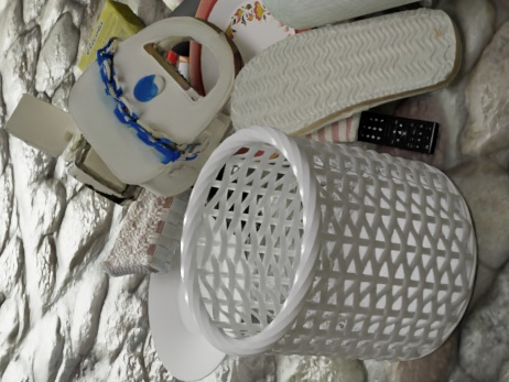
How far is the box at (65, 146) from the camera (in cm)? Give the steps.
Edges: (15, 107), (138, 192)
Physical span: about 18.8 cm
Span in pixels = sqrt((138 - 15)^2 + (192 - 107)^2) = 150 px
Focal length: about 1010 px
Distance = focal length * physical span / span in pixels = 1010 * 18.8 / 150 = 126.6 cm
